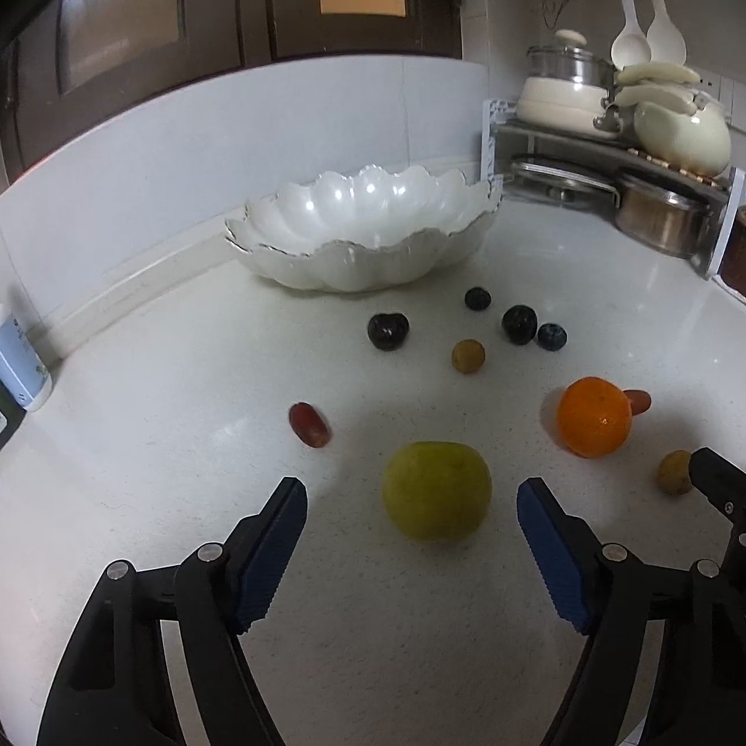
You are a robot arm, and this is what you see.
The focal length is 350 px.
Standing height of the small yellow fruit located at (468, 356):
0.7 inches.
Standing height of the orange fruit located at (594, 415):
1.3 inches.
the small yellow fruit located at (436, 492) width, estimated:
1.8 inches.
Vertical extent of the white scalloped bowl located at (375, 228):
2.8 inches.
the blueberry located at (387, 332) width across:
1.1 inches.
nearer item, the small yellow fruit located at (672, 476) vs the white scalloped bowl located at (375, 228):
The small yellow fruit.
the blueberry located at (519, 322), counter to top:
0.9 inches.
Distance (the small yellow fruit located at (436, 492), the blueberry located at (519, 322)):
6.2 inches.
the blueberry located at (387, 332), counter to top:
0.9 inches.
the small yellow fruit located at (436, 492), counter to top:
1.8 inches.
